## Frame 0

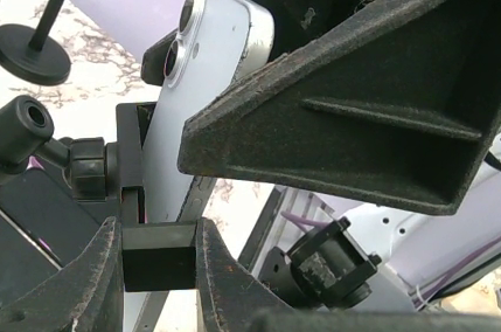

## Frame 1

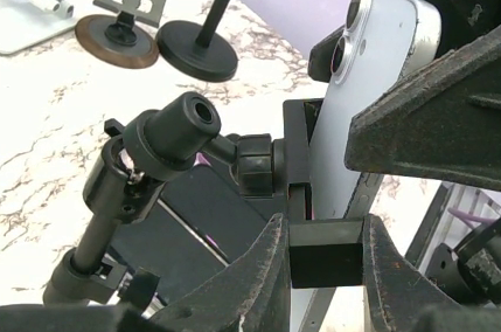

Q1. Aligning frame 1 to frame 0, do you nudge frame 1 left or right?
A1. Left

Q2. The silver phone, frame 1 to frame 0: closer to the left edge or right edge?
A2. Left edge

